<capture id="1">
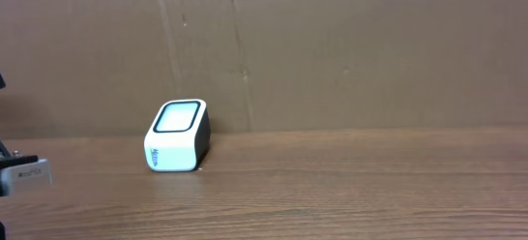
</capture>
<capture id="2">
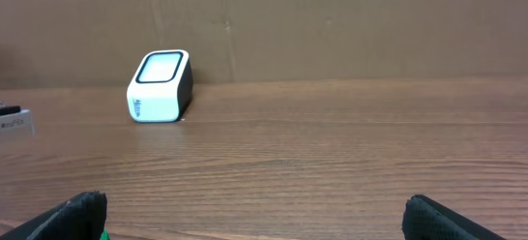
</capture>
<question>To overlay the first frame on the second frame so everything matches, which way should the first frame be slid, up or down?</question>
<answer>up</answer>
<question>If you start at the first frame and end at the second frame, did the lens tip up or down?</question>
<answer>down</answer>
